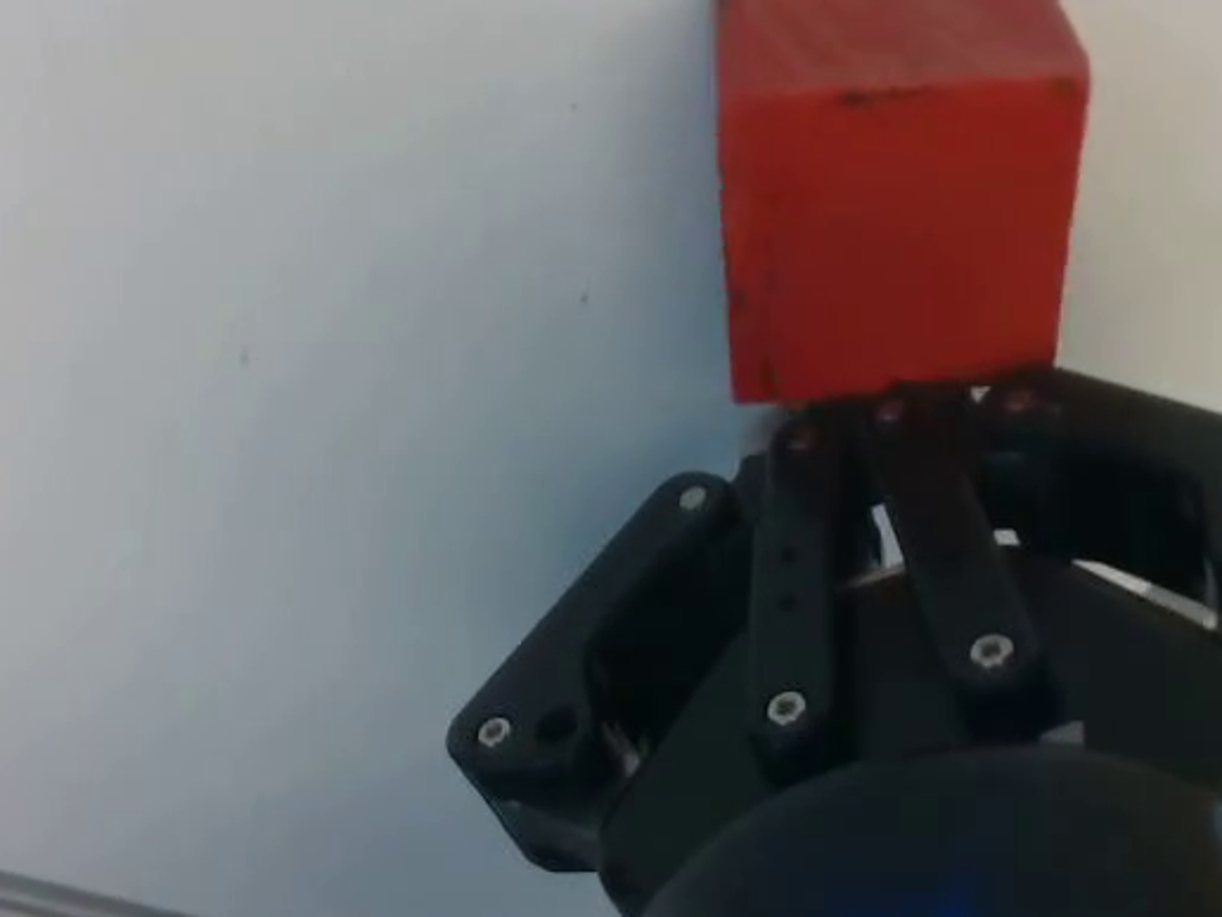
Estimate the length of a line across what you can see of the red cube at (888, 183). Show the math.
Actual span ≈ 4.4 cm
Opposite edges: (721, 183), (1076, 183)
Apparent span = 1076 - 721 = 355 px
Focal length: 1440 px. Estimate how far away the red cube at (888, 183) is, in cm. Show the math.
Distance from the camera = focal length · actual span / apparent span = 1440 · 4.4 / 355 = 17.8 cm
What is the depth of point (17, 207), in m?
0.265
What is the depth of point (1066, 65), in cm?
17.0
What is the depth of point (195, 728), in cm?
36.2
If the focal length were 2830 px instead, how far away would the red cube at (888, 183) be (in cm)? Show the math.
Distance from the camera = focal length · actual span / apparent span = 2830 · 4.4 / 355 = 35.1 cm
